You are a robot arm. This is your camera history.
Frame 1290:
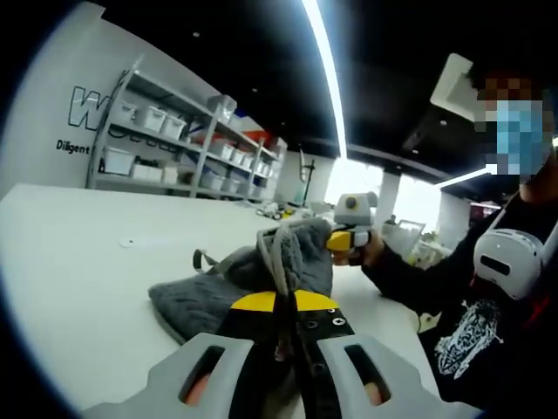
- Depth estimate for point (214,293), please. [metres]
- Approximately 0.2 meters
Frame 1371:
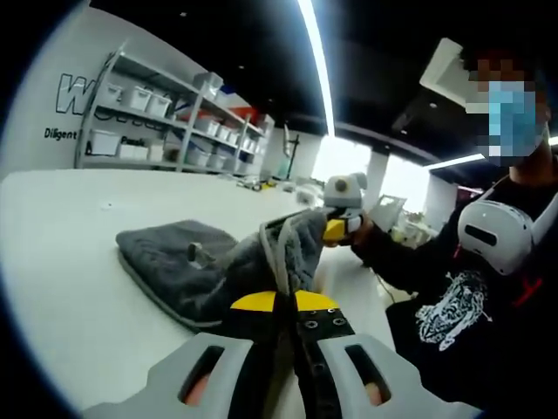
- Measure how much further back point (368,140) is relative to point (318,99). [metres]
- Approximately 1.7 meters
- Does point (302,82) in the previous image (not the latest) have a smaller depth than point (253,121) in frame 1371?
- Yes
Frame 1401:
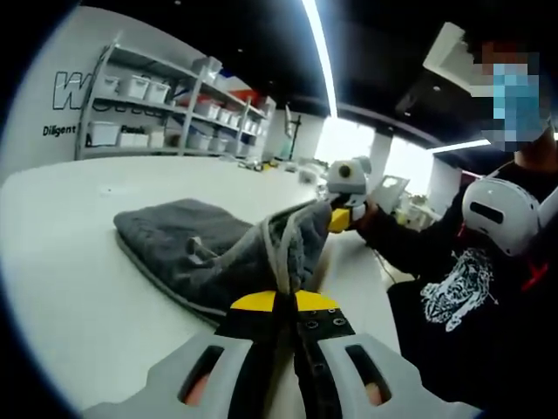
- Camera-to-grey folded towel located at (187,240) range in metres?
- Approximately 0.2 meters
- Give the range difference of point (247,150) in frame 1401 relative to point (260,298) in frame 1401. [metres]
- Approximately 4.3 meters
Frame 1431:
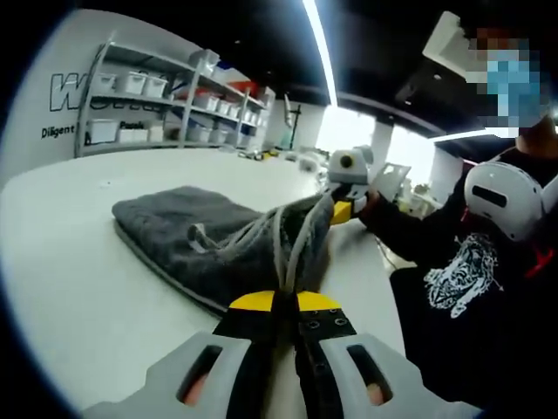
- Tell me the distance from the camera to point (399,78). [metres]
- Approximately 2.5 meters
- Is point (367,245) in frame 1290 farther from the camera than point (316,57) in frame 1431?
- No
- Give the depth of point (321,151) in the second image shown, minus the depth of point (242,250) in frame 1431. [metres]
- 5.7 meters
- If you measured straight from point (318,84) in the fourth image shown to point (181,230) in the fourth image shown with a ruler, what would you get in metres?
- Approximately 5.2 meters
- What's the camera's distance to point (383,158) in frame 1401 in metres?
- Approximately 5.2 meters
